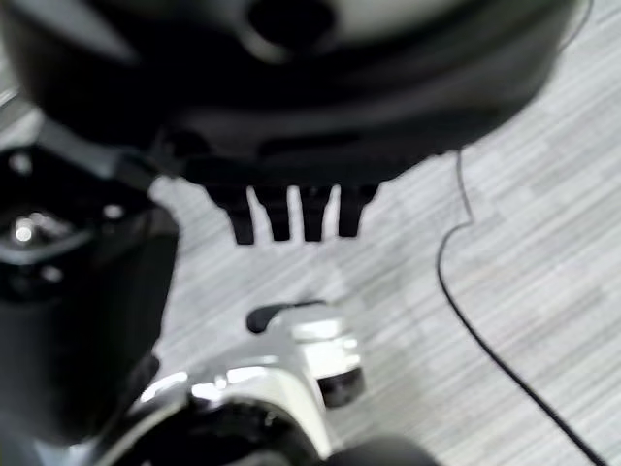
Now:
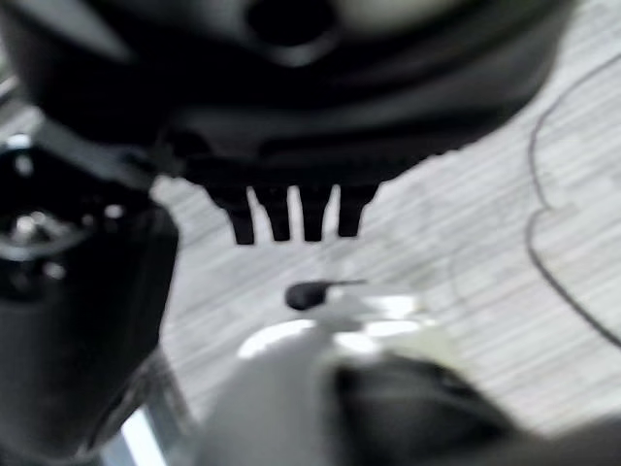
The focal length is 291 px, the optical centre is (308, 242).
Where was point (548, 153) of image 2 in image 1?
[473, 170]
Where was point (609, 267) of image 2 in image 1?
[536, 269]
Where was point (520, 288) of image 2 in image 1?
[460, 294]
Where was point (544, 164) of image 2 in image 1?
[470, 180]
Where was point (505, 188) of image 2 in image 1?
[438, 204]
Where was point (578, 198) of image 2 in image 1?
[503, 208]
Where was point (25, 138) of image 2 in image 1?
on the gripper
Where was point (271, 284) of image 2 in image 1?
[231, 310]
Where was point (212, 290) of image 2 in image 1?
[172, 320]
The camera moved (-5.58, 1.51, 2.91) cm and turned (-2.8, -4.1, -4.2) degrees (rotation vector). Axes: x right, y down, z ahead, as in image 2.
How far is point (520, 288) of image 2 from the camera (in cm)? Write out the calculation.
Match in image 1: (460, 294)
Lens distortion: small
Without the rotation = (460, 294) rotated by (2.8, 4.1, 4.2) degrees = (482, 293)
Parallax in x = 482 − 520 = -38 px
Pixels from centre = 482 − 308 = 174 px
Depth = (focal length × move right − pixels from centre × move ahead) ÷ parallax = (291 × (-5.58) − 174 × 2.91) ÷ (-38) = (-1623.78 − 506.34) ÷ (-38) = -2130.12 ÷ (-38) = 56.1 cm
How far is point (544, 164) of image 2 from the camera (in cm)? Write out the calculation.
Match in image 1: (470, 180)
Lens distortion: small
Without the rotation = (470, 180) rotated by (2.8, 4.1, 4.2) degrees = (505, 175)
Parallax in x = 505 − 544 = -39 px
Pixels from centre = 505 − 308 = 197 px
Depth = (focal length × move right − pixels from centre × move ahead) ÷ parallax = (291 × (-5.58) − 197 × 2.91) ÷ (-39) = (-1623.78 − 573.27) ÷ (-39) = -2197.05 ÷ (-39) = 56.3 cm
